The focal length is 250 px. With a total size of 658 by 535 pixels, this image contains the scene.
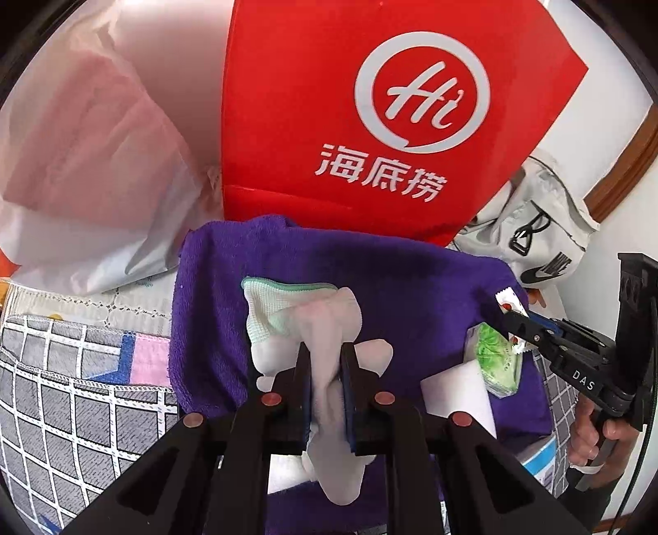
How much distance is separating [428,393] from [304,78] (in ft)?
0.743

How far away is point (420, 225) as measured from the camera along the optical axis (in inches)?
8.24

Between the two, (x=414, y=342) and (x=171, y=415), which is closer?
(x=171, y=415)

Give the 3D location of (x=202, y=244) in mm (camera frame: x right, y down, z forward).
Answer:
(-83, -28, 156)

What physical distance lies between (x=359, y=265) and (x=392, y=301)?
0.045 metres

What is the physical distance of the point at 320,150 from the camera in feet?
0.471

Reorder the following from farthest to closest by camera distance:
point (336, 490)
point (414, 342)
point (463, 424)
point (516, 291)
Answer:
1. point (516, 291)
2. point (414, 342)
3. point (336, 490)
4. point (463, 424)

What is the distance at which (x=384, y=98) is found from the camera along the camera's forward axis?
0.110 m

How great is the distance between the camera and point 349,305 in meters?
0.145

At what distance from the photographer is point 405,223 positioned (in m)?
0.206

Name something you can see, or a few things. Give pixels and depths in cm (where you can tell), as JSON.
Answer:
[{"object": "white card", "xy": [457, 391], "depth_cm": 16.2}, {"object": "white knit work glove", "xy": [313, 329], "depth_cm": 12.5}, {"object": "grey grid-patterned quilt", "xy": [82, 412]}, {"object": "purple towel", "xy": [411, 284], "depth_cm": 23.0}]

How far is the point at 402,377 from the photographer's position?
0.188 m

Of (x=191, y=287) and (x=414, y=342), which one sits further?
(x=414, y=342)

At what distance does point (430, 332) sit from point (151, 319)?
0.235 m

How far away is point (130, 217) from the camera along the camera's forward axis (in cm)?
11.4

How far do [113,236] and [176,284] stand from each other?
53 millimetres

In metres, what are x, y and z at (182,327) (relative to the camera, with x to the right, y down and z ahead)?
(-0.083, 0.024, 0.130)

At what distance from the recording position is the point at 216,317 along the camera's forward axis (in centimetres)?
15.7
